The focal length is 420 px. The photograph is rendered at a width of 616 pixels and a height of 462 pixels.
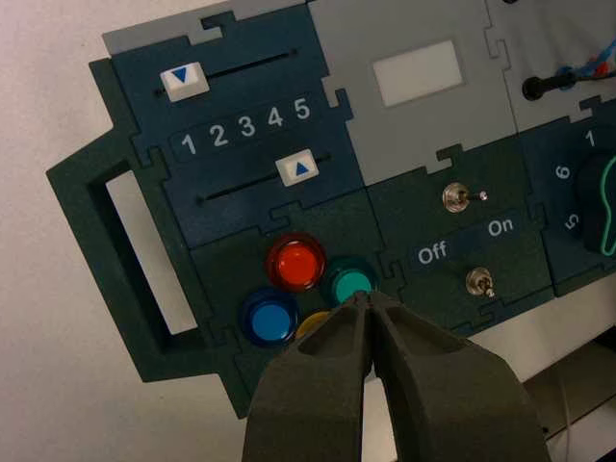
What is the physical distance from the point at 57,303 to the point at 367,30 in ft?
0.877

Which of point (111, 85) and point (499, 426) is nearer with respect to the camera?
point (499, 426)

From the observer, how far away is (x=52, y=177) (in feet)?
0.682

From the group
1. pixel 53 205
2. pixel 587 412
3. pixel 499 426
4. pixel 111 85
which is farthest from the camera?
pixel 587 412

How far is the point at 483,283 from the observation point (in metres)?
0.246

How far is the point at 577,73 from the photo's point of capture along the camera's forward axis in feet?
0.782

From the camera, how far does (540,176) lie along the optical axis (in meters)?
0.246

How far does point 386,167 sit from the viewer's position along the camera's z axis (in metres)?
0.232

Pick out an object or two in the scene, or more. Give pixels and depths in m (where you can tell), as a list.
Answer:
- bottom switch (480, 282): 0.246 m
- teal button (349, 284)
- top switch (458, 197): 0.239 m

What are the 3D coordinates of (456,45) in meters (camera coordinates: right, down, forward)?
(0.084, -0.105, 0.229)

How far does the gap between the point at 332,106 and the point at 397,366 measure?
15.8 cm

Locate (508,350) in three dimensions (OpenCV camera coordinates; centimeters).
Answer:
(17.4, 10.4, 34.7)

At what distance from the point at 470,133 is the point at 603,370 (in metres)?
0.446

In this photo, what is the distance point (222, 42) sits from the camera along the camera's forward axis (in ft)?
0.697

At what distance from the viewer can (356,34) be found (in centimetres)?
22.1

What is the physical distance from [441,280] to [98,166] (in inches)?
7.68

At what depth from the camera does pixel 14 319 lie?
0.965ft

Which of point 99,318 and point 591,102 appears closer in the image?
point 591,102
